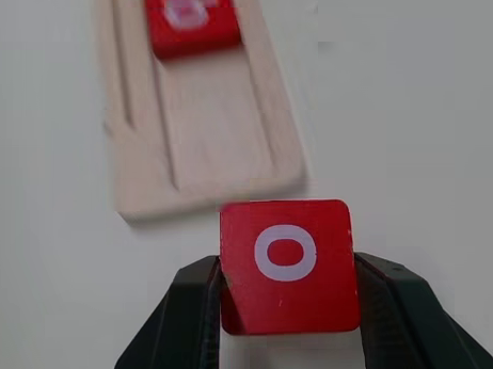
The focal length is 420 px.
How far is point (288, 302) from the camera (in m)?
0.09
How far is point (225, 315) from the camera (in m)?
0.09
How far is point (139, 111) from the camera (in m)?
0.14
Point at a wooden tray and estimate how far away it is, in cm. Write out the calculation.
Position in the image: (201, 125)
Endpoints: (106, 97), (280, 75)
Size in the image = √((280 - 106)² + (97 - 75)²) = 175 px
Physical size ≈ 5.8 cm
Distance = focal length · physical size / size in the image = 420 · 5.8 / 175 = 13.9 cm
